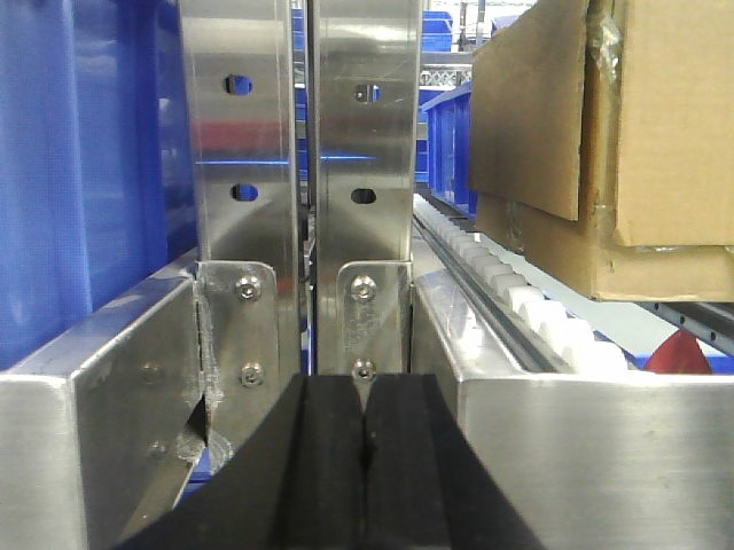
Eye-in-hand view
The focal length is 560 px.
**Question:** Along the viewing direction, how far away is the spot at [251, 362]? [inches] Answer in JSON.
**Answer:** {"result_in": 11.1}

**Question:** Along the viewing direction, how far away is the steel uprights at [266, 160]? [inches] Answer in JSON.
**Answer:** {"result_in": 10.0}

**Question:** Along the viewing direction, how far away is the spot at [226, 210]? [inches] Answer in JSON.
**Answer:** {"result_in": 10.3}

**Question:** Along the viewing direction, how far away is the spot at [78, 463]? [inches] Answer in JSON.
**Answer:** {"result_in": 5.9}

**Question:** Along the viewing direction, how far away is the spot at [312, 497]? [inches] Answer in JSON.
**Answer:** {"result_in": 2.9}

**Question:** Along the viewing direction, how far away is the spot at [479, 132]? [inches] Answer in JSON.
**Answer:** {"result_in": 23.4}

**Question:** What distance separates the spot at [419, 417] from the camera? [inches] Answer in JSON.
**Answer:** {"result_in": 3.5}

**Question:** Guess how far the spot at [725, 86] is from the lens. [inches] Answer in JSON.
**Answer:** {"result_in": 11.5}

